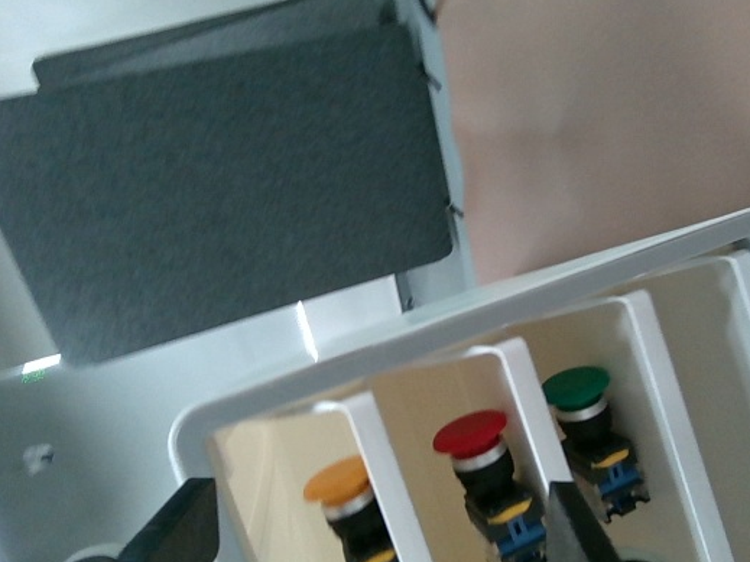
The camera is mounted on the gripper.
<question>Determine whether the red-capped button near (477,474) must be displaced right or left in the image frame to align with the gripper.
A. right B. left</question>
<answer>B. left</answer>
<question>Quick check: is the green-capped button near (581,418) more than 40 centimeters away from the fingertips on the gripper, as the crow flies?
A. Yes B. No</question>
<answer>B. No</answer>
